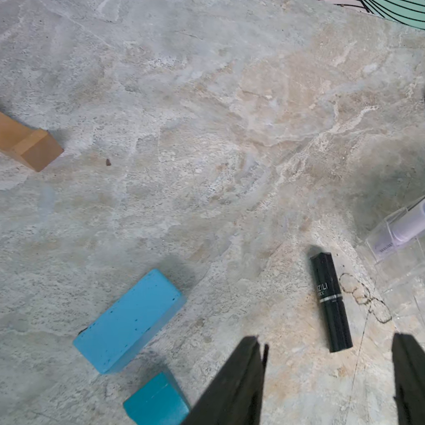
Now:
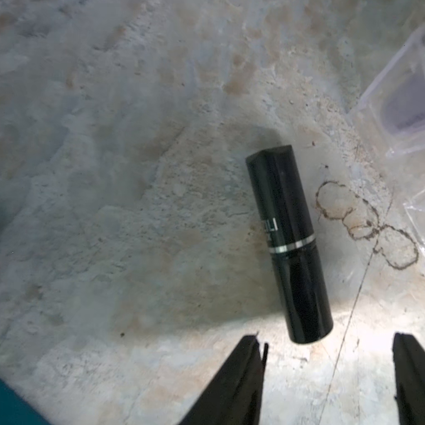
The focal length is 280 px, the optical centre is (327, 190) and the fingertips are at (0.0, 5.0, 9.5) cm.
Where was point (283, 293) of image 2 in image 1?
[326, 325]
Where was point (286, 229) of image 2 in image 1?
[329, 288]
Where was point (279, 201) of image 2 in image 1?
[326, 274]
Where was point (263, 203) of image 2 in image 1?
[318, 275]
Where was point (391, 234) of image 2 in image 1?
[376, 302]
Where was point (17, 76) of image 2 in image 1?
[214, 219]
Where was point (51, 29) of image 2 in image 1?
[231, 202]
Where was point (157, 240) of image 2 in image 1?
[263, 298]
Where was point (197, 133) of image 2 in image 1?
[286, 247]
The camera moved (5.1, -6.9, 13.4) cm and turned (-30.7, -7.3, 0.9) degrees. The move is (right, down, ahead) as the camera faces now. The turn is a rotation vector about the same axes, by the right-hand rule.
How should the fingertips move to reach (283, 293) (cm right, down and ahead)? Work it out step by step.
In image 1: (326, 325)
Lens distortion: small, but non-square pixels can throw off triangulation
Estimated depth ~ 11.7 cm
Right of the camera ~ -1.8 cm
Down from the camera ~ 4.0 cm
From the fingertips = (right, down, depth) - fingertips = (-1.8, 4.0, 11.7) - (0.0, 5.0, 9.5) = (-1.8, -1.0, 2.2) cm
Between the fingers? no
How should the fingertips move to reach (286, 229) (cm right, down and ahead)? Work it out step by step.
In image 1: (329, 288)
Lens distortion: small, but non-square pixels can throw off triangulation
Estimated depth ~ 11.1 cm
Right of the camera = (x - centre x) * depth / focal length = (286 - 327) * 11.1 / 280 = -1.6 cm
Down from the camera = (y - centre y) * depth / focal length = (229 - 190) * 11.1 / 280 = 1.5 cm
From the fingertips = (right, down, depth) - fingertips = (-1.6, 1.5, 11.1) - (0.0, 5.0, 9.5) = (-1.6, -3.5, 1.6) cm
Between the fingers? no
